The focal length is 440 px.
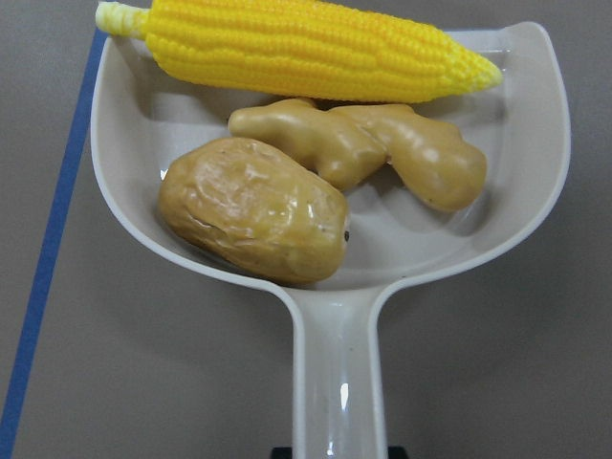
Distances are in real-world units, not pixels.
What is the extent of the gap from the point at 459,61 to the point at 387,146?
56 mm

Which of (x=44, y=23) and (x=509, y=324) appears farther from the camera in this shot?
(x=44, y=23)

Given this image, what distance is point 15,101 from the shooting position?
268 mm

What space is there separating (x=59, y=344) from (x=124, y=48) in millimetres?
166

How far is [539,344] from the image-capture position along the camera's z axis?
9.63 inches

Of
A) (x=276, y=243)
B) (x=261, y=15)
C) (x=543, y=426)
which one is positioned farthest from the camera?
(x=543, y=426)

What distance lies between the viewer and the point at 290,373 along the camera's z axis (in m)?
0.24

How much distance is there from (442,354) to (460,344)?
0.45 inches

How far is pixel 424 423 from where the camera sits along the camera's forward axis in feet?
0.79

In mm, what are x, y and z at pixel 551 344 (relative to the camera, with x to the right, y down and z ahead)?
(135, 62, 245)

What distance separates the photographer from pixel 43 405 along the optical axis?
0.798ft

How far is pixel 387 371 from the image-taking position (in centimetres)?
24.3

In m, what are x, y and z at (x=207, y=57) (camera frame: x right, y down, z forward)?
(-0.049, -0.086, 0.221)

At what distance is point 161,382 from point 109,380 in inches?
1.13

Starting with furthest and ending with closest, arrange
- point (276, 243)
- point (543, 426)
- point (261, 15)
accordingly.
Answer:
point (543, 426)
point (261, 15)
point (276, 243)

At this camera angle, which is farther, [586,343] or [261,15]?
[586,343]

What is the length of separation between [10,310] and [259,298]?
0.14 meters

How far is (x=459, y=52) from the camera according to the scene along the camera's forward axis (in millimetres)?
223

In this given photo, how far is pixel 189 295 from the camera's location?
0.25 m

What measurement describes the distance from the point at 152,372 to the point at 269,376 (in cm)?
6.4

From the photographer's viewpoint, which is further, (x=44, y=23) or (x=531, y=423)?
(x=44, y=23)

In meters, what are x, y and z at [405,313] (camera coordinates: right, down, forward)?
(0.055, 0.045, 0.247)

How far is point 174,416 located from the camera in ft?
0.79
